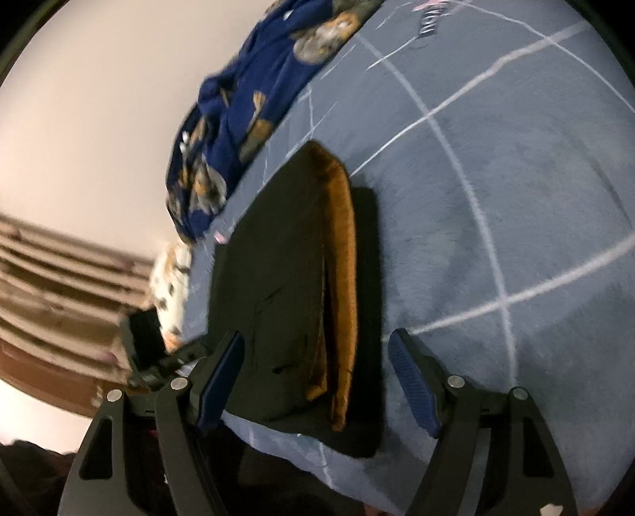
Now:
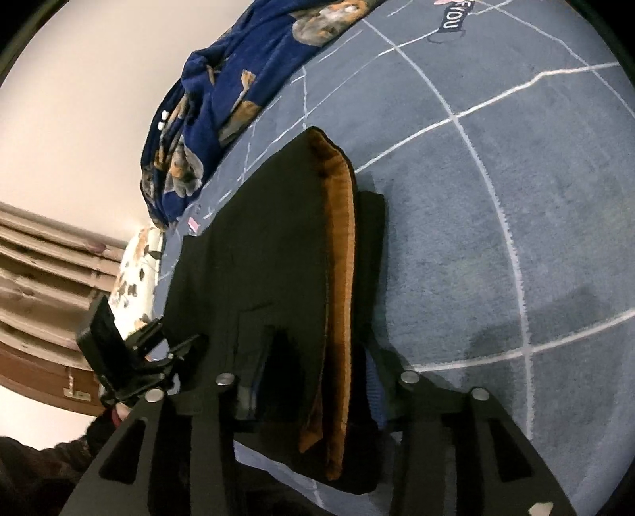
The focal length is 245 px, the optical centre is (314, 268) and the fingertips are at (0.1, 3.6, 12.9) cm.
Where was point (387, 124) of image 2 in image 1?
[378, 129]
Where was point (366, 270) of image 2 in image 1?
[364, 252]
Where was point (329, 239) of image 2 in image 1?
[331, 232]
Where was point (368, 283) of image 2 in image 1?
[366, 263]
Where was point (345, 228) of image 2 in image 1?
[345, 221]
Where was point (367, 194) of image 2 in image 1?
[360, 190]
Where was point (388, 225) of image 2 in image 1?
[380, 214]
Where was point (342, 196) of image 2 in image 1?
[341, 195]
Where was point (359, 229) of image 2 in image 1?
[356, 220]
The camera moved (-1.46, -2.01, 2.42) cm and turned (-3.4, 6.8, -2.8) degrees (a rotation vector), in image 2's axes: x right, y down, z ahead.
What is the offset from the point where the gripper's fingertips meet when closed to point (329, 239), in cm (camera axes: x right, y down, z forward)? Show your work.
In image 1: (331, 232)
Lens distortion: small
Corrected for the turn = (331, 232) rotated by (3.4, -6.8, 2.8) degrees = (304, 217)
Shift in x = 304 − 329 = -25 px
Pixels from centre = 304 − 314 = -10 px
Depth = (focal length × move right − pixels from centre × move ahead) / shift = (245 × (-1.46) − (-10) × 2.42) / (-25) = (-357.7 − (-24.2)) / (-25) = -333.5 / (-25) = 13.3 cm
Right of the camera = (x − centre x) × depth / focal length = (329 − 314) × 13.3 / 245 = 0.8 cm
Down from the camera = (y − centre y) × depth / focal length = (239 − 268) × 13.3 / 245 = -1.6 cm
From the fingertips = (right, down, depth) − fingertips = (0.8, -1.6, 13.3) − (0.1, 3.6, 12.9) = (0.7, -5.2, 0.4) cm
Between the fingers? no
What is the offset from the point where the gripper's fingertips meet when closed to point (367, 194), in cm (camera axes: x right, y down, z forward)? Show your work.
In image 1: (360, 190)
Lens distortion: small
Corrected for the turn = (360, 190) rotated by (3.4, -6.8, 2.8) degrees = (335, 177)
Shift in x = 335 − 367 = -32 px
Pixels from centre = 335 − 314 = 21 px
Depth = (focal length × move right − pixels from centre × move ahead) / shift = (245 × (-1.46) − 21 × 2.42) / (-32) = (-357.7 − 50.82) / (-32) = -408.52 / (-32) = 12.8 cm
Right of the camera ≈ 2.9 cm
Down from the camera ≈ -4.1 cm
From the fingertips = (right, down, depth) − fingertips = (2.9, -4.1, 12.8) − (0.1, 3.6, 12.9) = (2.8, -7.7, -0.1) cm
Between the fingers? no
